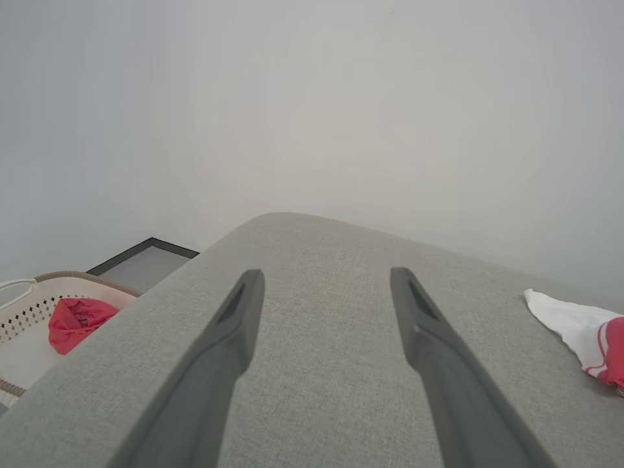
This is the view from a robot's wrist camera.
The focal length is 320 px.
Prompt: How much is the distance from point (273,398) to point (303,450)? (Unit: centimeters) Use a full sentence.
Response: Point (303,450) lies at a distance from point (273,398) of about 4.3 centimeters.

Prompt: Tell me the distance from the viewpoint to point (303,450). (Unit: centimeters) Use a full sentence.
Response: The distance between the lens and point (303,450) is 21.4 centimeters.

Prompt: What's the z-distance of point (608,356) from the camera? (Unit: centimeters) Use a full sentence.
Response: The camera depth at point (608,356) is 27.0 centimeters.

